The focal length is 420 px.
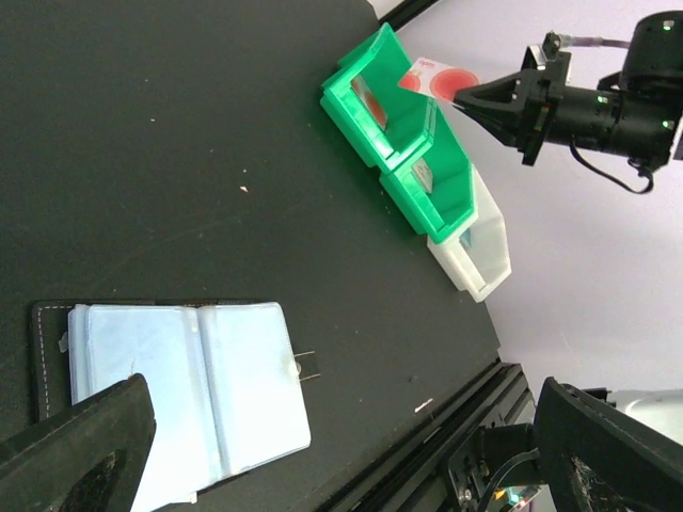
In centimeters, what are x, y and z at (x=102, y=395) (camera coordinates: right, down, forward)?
(-4.7, 2.7, 8.1)

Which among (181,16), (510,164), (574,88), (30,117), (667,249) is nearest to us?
(30,117)

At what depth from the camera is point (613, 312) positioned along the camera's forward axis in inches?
26.22

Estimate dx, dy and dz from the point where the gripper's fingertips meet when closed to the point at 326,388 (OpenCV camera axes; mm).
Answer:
(-13, 65, 222)

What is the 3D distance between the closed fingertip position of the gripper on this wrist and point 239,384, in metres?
0.163

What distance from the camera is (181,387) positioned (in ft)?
0.706

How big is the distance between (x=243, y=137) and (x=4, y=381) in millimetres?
240

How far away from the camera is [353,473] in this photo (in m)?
0.317

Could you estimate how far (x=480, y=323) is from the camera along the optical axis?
2.117ft

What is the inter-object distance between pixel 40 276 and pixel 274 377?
0.449ft

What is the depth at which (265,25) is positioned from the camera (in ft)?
1.444

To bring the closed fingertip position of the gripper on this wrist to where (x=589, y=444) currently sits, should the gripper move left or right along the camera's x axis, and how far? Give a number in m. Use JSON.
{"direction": "right", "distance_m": 0.044}

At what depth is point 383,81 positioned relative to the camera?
58.7cm

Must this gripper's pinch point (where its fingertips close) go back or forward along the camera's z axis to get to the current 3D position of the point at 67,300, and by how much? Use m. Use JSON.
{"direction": "forward", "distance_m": 0.101}

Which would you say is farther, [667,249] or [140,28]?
[667,249]

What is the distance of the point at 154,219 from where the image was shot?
251mm

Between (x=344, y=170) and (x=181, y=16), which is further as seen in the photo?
(x=344, y=170)

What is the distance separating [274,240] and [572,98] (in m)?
0.314

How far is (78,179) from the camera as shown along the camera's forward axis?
221 millimetres

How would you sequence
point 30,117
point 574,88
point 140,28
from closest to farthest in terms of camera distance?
point 30,117
point 140,28
point 574,88

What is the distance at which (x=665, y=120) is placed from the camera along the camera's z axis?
0.375 metres

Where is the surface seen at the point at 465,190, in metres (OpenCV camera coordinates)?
(0.172, -0.096, 0.585)

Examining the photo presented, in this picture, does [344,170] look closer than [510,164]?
Yes

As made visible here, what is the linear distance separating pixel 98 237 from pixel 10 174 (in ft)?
0.153

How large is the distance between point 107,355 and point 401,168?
1.241 feet

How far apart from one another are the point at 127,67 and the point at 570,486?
12.55 inches

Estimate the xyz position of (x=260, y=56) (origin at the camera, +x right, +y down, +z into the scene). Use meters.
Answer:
(-0.081, -0.201, 0.412)
